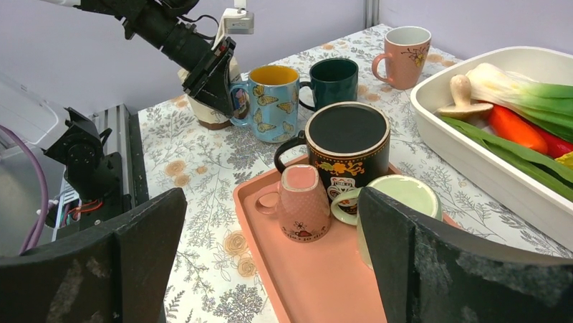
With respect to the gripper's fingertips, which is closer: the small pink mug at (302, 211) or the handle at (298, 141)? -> the small pink mug
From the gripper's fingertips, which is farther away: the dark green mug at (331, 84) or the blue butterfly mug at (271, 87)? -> the dark green mug
